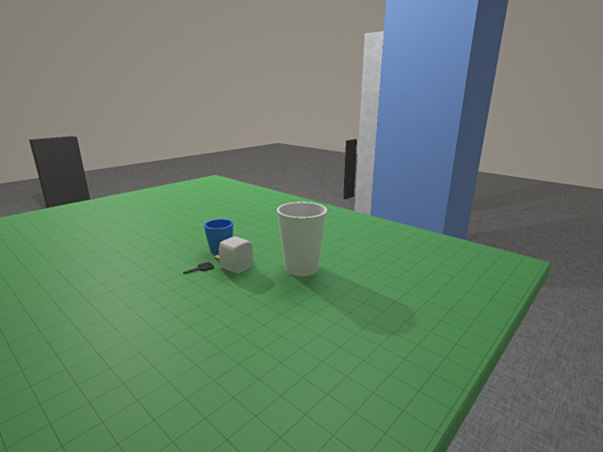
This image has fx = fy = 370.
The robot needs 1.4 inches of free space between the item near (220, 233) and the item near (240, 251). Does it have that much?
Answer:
No
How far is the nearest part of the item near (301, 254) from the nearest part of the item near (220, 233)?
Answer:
3.7 inches
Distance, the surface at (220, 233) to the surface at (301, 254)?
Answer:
5.8 inches
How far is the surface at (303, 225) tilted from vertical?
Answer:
7 deg
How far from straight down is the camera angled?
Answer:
69 deg
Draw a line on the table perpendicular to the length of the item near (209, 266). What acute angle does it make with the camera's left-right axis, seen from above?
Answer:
55 deg
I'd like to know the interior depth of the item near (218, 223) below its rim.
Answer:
1.8 inches
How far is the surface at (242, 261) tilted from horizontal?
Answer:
90 deg
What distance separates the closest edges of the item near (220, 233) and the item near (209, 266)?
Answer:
1.3 inches
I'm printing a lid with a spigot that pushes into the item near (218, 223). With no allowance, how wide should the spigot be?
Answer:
1.6 inches
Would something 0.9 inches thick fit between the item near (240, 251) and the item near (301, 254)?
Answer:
Yes
